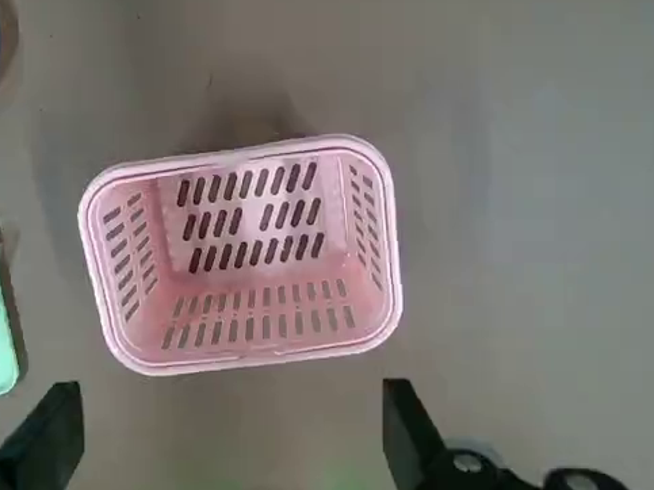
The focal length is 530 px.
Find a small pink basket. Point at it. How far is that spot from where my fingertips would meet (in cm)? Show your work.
Where the fingertips would meet: pixel (237, 383), depth ≈ 15.6 cm
Small pink basket: pixel (236, 340), depth ≈ 51.6 cm
Forward = object depth - fingertip depth = 51.6 - 15.6 = 36.0 cm
Right of the fingertips ≈ -2.0 cm
Down from the fingertips ≈ 8.4 cm
Total distance = √(forward² + right² + down²) = √(36.0² + (-2.0)² + 8.4²) = 37.0 cm
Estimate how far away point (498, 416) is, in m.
0.657
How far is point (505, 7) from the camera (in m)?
0.547
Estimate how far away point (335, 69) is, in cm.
56.8
